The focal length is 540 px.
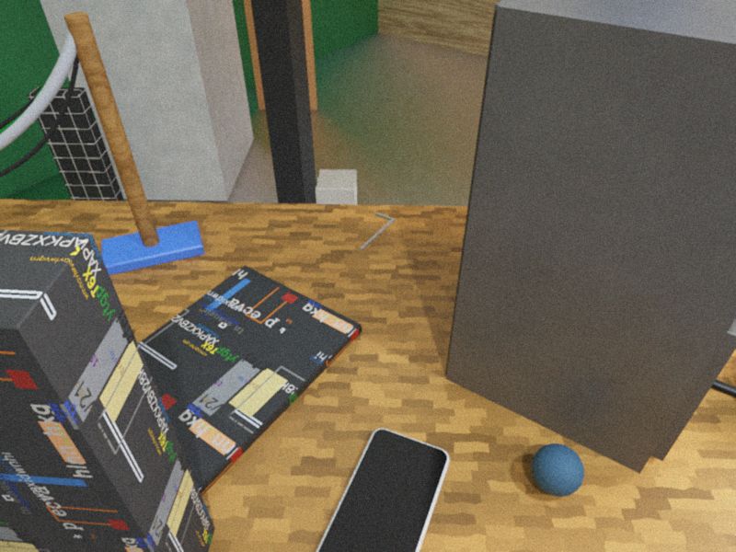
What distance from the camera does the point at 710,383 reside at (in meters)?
0.381

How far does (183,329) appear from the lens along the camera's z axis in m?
0.562

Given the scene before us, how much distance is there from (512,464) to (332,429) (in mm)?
157

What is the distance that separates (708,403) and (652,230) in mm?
267

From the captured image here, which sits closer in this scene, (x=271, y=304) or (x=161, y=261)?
(x=271, y=304)

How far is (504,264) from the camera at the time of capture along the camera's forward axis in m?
0.408

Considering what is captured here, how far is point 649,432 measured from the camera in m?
0.420

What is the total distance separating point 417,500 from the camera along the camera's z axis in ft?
1.395

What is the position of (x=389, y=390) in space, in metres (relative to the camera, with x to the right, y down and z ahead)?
(0.020, 0.108, 0.516)

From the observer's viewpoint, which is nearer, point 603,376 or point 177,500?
point 177,500

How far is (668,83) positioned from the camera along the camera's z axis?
11.10 inches

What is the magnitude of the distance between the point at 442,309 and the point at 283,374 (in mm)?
190

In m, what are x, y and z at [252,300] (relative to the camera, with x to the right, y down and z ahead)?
(-0.126, 0.027, 0.595)

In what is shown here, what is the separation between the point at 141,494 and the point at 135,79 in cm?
201.1

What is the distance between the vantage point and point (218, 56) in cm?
214.6

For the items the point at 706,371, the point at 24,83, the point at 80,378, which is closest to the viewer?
the point at 80,378

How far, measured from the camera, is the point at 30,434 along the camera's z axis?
238 mm
